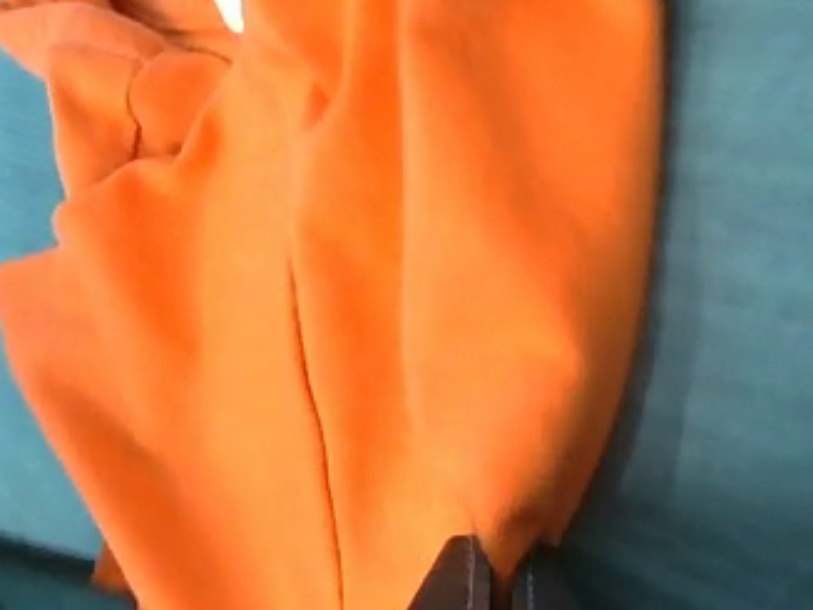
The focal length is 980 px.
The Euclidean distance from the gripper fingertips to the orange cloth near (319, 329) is 0.058 meters.
